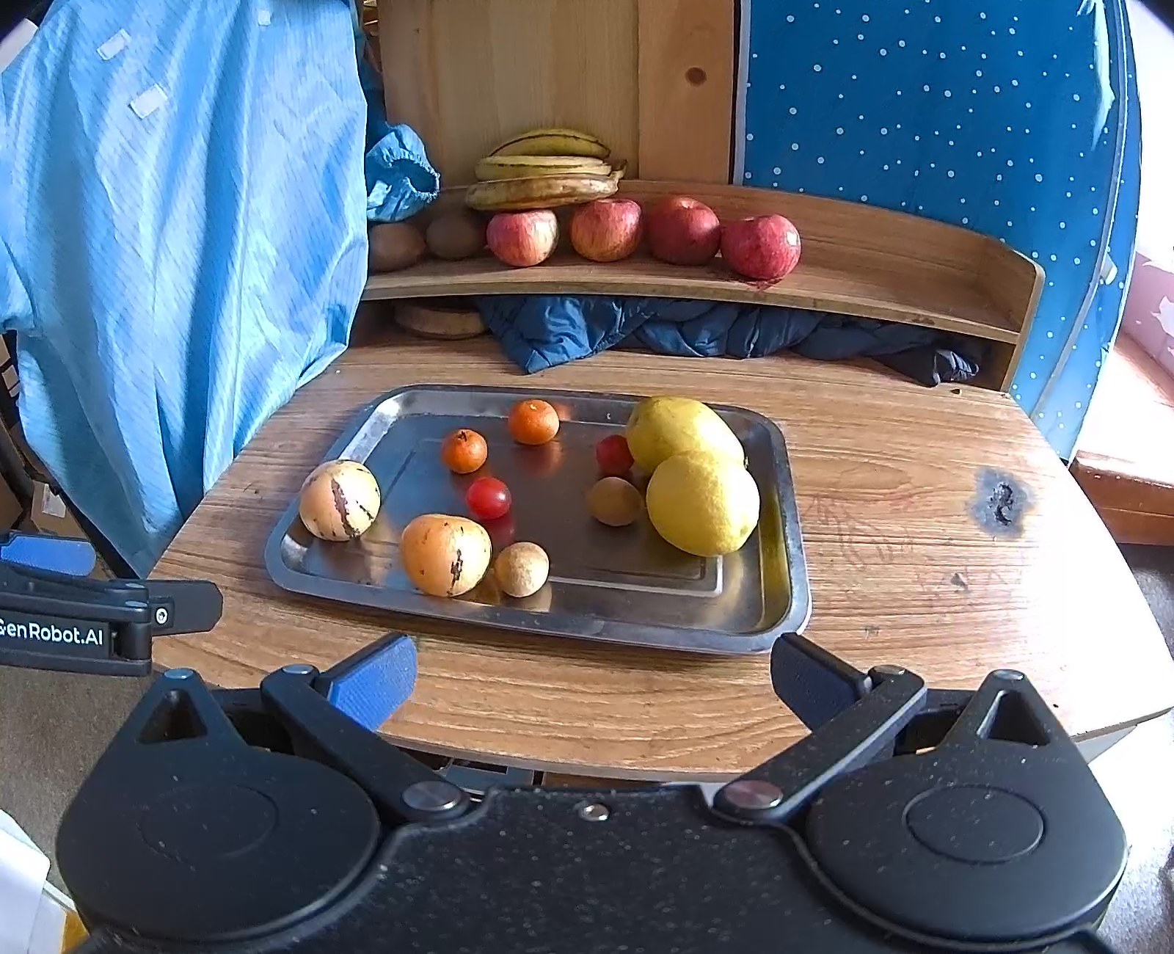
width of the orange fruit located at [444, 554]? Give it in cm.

5 cm wide.

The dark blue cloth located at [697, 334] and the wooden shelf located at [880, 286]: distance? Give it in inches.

Estimated: 7 in.

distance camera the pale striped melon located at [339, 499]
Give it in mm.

It's roughly 281 mm from the lens.

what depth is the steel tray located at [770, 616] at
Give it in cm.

The camera is 26 cm from the steel tray located at [770, 616].

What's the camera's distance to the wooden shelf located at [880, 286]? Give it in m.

Around 0.44 m.

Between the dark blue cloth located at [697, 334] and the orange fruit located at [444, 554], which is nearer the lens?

The orange fruit sits closer.

